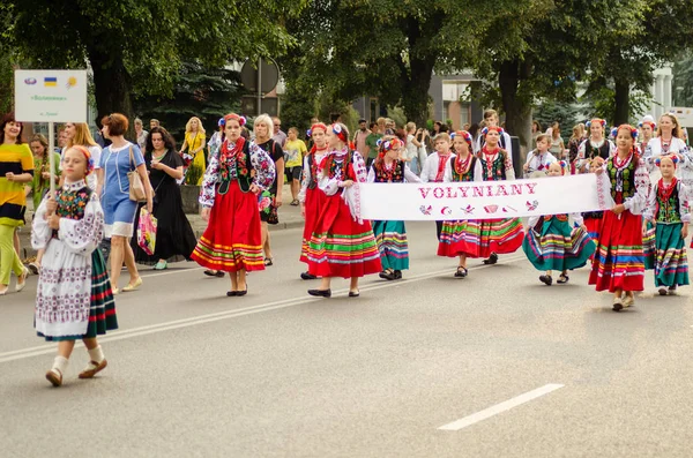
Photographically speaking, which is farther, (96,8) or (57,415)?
(96,8)

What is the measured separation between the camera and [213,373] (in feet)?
30.9

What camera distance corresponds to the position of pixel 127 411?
817 centimetres

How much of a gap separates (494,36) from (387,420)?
2913 centimetres

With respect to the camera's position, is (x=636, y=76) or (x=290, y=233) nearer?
(x=290, y=233)

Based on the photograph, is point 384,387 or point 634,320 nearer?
point 384,387

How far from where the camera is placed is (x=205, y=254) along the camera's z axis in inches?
551

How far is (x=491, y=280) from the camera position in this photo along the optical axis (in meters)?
15.4

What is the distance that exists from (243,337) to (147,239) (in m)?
4.81

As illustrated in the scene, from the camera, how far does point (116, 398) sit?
28.2ft

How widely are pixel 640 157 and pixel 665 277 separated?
1.58 m

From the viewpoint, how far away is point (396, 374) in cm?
935

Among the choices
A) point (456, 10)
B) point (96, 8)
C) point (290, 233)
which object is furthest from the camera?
point (456, 10)

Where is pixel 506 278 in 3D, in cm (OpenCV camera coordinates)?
(175, 54, 1566)

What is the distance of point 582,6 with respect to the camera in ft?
136

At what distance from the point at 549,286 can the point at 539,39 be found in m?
28.4

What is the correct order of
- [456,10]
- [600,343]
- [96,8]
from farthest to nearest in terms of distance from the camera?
[456,10] → [96,8] → [600,343]

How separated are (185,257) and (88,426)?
10.0 metres

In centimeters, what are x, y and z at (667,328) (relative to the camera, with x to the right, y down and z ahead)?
(261, 81, 1166)

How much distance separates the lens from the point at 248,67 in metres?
25.3

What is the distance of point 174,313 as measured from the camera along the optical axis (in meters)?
12.8

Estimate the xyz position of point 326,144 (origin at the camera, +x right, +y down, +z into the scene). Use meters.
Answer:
(-0.20, -0.83, 14.14)

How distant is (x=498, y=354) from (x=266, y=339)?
6.17 feet
